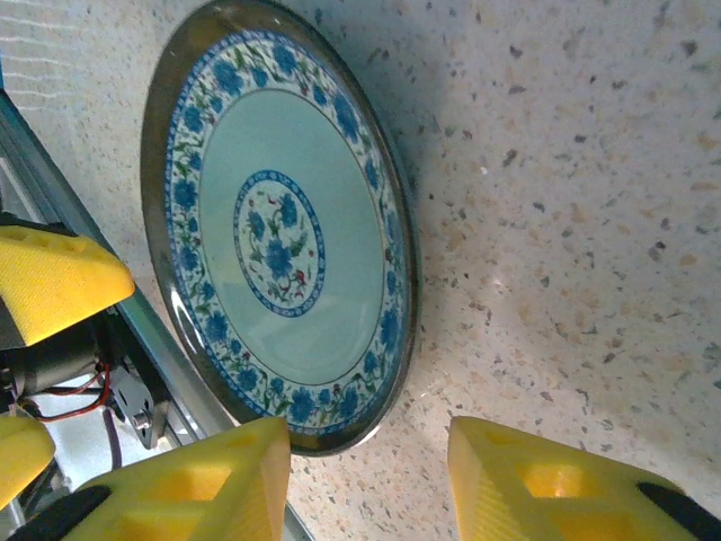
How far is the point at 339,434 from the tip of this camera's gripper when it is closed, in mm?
51

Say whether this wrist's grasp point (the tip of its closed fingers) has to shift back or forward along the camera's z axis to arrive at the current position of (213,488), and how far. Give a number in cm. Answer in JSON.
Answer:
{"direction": "back", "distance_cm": 2.1}

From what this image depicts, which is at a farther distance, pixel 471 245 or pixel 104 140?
pixel 104 140

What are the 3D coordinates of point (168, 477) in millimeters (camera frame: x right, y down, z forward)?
(-31, 32, 69)

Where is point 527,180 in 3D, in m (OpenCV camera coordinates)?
(0.037, -0.021, 0.097)

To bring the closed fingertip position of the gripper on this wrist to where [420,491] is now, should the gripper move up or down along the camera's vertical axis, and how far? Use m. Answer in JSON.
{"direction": "down", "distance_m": 0.037}

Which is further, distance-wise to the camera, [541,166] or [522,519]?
[541,166]

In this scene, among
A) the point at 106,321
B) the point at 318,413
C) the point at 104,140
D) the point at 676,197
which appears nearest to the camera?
the point at 676,197

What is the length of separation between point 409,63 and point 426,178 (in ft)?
0.095

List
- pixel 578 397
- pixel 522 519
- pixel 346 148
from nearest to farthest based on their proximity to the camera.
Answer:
pixel 522 519 → pixel 578 397 → pixel 346 148

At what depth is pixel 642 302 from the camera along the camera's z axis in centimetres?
8.7

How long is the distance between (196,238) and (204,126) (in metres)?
0.051

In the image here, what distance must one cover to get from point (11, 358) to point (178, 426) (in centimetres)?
11.4

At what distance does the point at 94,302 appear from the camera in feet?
0.678

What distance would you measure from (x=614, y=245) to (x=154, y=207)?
7.12 inches

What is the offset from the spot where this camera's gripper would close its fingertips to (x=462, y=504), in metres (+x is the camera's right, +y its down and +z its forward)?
(0.017, 0.009, -0.011)

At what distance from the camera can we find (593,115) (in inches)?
3.38

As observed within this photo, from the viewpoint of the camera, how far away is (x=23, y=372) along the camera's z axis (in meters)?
0.284

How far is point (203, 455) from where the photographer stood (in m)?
0.072

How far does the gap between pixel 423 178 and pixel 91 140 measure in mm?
256

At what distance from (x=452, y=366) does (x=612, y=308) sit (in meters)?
0.046

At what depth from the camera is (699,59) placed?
0.241 feet

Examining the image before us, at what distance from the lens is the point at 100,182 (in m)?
0.283

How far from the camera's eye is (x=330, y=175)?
0.133 m

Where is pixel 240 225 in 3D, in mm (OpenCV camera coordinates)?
(-48, -19, 173)

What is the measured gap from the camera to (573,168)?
0.090 m
